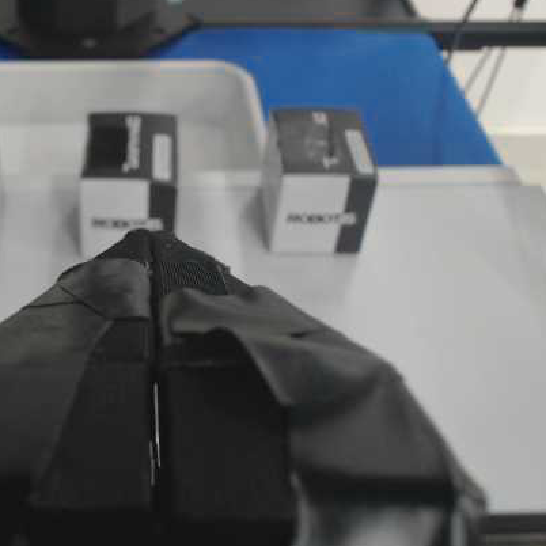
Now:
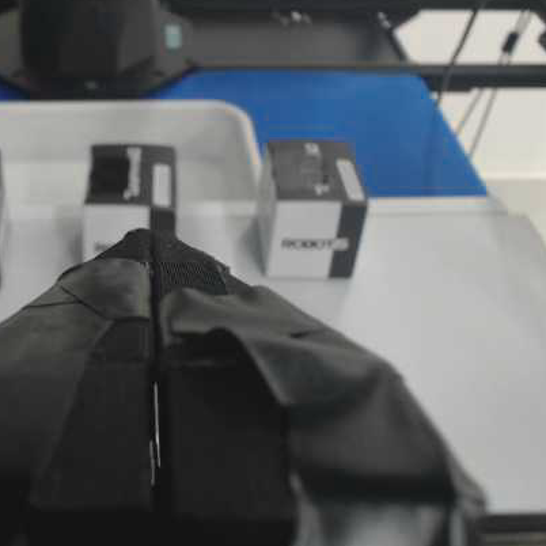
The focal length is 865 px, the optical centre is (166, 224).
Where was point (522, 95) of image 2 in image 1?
[530, 49]
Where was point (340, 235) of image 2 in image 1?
[348, 210]
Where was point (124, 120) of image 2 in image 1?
[123, 81]
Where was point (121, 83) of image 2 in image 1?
[120, 41]
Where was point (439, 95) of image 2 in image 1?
[449, 54]
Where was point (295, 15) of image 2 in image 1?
out of view
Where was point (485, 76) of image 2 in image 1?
[496, 34]
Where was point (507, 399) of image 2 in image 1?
[519, 384]
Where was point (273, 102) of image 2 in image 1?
[278, 61]
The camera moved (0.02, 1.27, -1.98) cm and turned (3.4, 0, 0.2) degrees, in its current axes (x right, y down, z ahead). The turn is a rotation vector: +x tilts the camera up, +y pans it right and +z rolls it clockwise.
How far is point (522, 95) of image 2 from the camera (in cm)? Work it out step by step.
Same point in image 1: (530, 49)
Lens distortion: small
Corrected for the turn = (530, 49) rotated by (-3.4, 0, -0.2) degrees = (526, 101)
Disparity in y = 101 − 95 = 6 px, too small to triangulate
Estimated depth ≈ 191.1 cm
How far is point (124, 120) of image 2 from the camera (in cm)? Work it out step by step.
Same point in image 1: (123, 81)
Lens distortion: small
Corrected for the turn = (123, 81) rotated by (-3.4, 0, -0.2) degrees = (123, 133)
Disparity in y = 133 − 120 = 13 px
Pixels from centre = 133 − 224 = -91 px
Depth = (focal length × move down − pixels from centre × move ahead) / disparity = (865 × 1.27 − (-91) × (-1.98)) / 13 = (1098.55 − 180.18) / 13 = 918.37 / 13 = 70.6 cm
